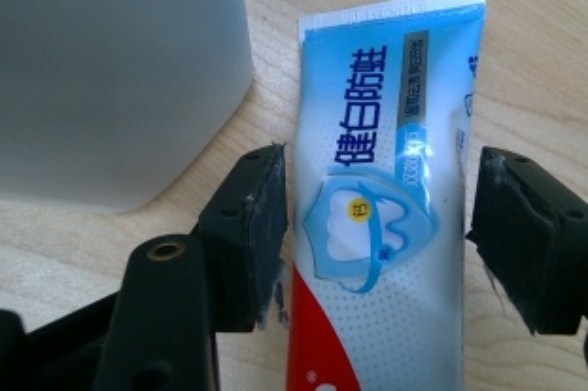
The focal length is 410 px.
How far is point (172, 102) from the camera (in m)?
0.086
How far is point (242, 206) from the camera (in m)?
0.075
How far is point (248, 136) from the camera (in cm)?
12.6
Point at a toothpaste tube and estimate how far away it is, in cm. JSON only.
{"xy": [390, 51], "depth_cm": 11.9}
